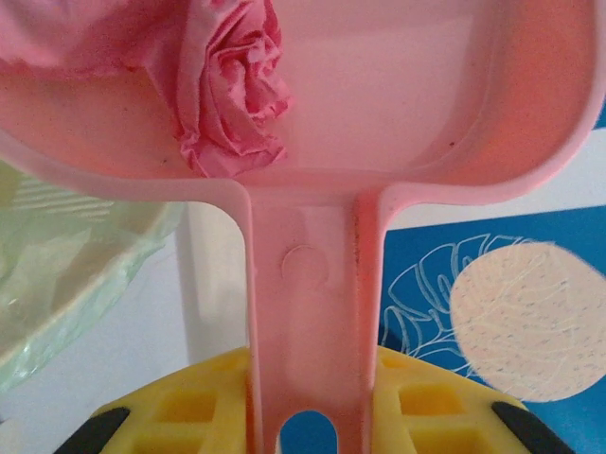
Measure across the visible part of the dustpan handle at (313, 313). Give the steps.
True size ≈ 4.2 cm
Opposite edges: (313, 409), (315, 200)
Size in pixels = √((315 − 313)² + (409 − 200)²) = 209 px
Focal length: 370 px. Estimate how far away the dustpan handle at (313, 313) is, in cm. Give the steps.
Distance = focal length × true size / size in pixels = 370 × 4.2 / 209 = 7.4 cm
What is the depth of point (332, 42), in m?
0.106
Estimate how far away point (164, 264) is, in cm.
62.6
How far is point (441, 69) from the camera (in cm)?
11.0
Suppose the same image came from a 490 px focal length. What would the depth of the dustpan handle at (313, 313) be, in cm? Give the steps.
Distance = focal length × true size / size in pixels = 490 × 4.2 / 209 = 9.8 cm
